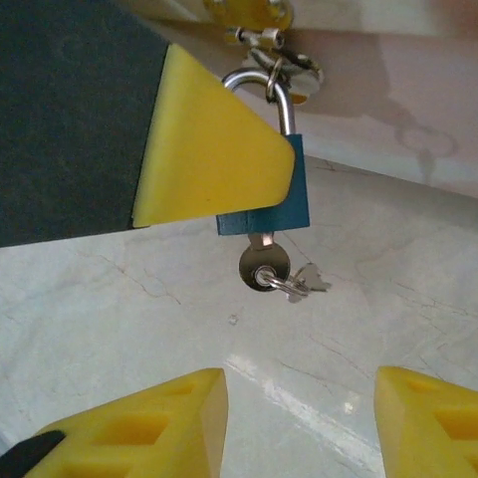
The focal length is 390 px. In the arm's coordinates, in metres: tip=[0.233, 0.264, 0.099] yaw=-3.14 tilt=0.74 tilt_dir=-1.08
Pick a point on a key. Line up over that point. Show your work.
Key: at (265, 266)
Where the gripper would land: (378, 351)
Offset right in the picture ≈ -0.011 m
Offset up in the picture ≈ 0.030 m
Picture right, in the arm's axes = (cos(yaw), sin(yaw)) = (cos(-3.14), sin(-3.14)) = (-1.000, -0.002)
Picture up, in the arm's axes = (-sin(yaw), cos(yaw)) = (0.002, -1.000)
Move = offset right * picture right + offset up * picture up = -0.011 * (-1.000, -0.002) + 0.030 * (0.002, -1.000) = (0.011, -0.030) m
Target = tip + move = (0.233, 0.264) + (0.011, -0.030) = (0.244, 0.234) m
Length of the move = sqrt(0.011^2 + (-0.030)^2) = 0.032 m
Lined up already (within 0.02 m)? 0.032 >= 0.02, so no
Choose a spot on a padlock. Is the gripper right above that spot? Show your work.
Padlock: at (275, 214)
Where the gripper would land: (378, 351)
Offset right in the picture ≈ -0.005 m
Offset up in the picture ≈ 0.042 m
Picture right, in the arm's axes = (cos(yaw), sin(yaw)) = (cos(-3.14), sin(-3.14)) = (-1.000, -0.002)
Picture up, in the arm's axes = (-sin(yaw), cos(yaw)) = (0.002, -1.000)
Move = offset right * picture right + offset up * picture up = -0.005 * (-1.000, -0.002) + 0.042 * (0.002, -1.000) = (0.005, -0.042) m
Target = tip + move = (0.233, 0.264) + (0.005, -0.042) = (0.238, 0.222) m
Length of the move = sqrt(0.005^2 + (-0.042)^2) = 0.042 m
Lined up (within 0.02 m)? 0.042 >= 0.02, so no
